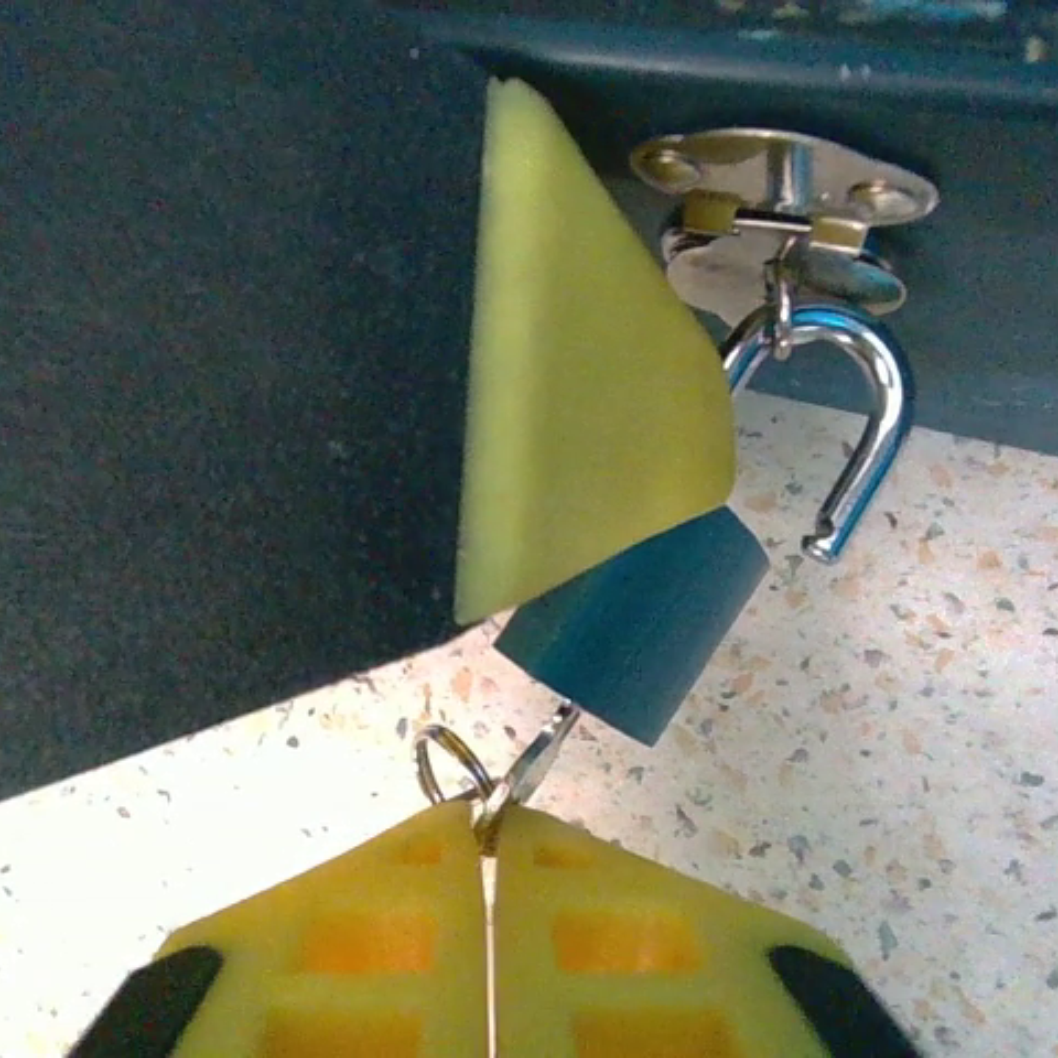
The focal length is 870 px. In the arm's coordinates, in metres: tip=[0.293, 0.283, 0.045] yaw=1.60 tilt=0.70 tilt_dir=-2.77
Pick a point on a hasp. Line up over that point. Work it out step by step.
Hasp: pixel (783, 177)
Where the gripper would land: (555, 818)
Error right in the picture ≈ 0.033 m
Error up in the picture ≈ 0.055 m
Picture right, in the arm's axes = (cos(yaw), sin(yaw)) = (cos(1.60), sin(1.60)) = (-0.029, 1.000)
Picture up, in the arm's axes = (-sin(yaw), cos(yaw)) = (-1.000, -0.029)
Move = error right × picture right + error up × picture up = 0.033 × (-0.029, 1.000) + 0.055 × (-1.000, -0.029) = (-0.056, 0.031) m
Target = tip + move = (0.293, 0.283) + (-0.056, 0.031) = (0.237, 0.314) m
Length of the move = √((-0.056)² + 0.031²) = 0.064 m
Lined up before the move (within 0.02 m)? 0.064 ≥ 0.02, so no
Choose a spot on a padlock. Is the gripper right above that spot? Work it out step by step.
Padlock: pixel (633, 629)
Where the gripper would land: (555, 818)
Error right in the picture ≈ 0.017 m
Error up in the picture ≈ 0.024 m
Picture right, in the arm's axes = (cos(yaw), sin(yaw)) = (cos(1.60), sin(1.60)) = (-0.029, 1.000)
Picture up, in the arm's axes = (-sin(yaw), cos(yaw)) = (-1.000, -0.029)
Move = error right × picture right + error up × picture up = 0.017 × (-0.029, 1.000) + 0.024 × (-1.000, -0.029) = (-0.024, 0.016) m
Target = tip + move = (0.293, 0.283) + (-0.024, 0.016) = (0.269, 0.299) m
Length of the move = √((-0.024)² + 0.016²) = 0.029 m
Lined up (within 0.02 m)? 0.029 ≥ 0.02, so no
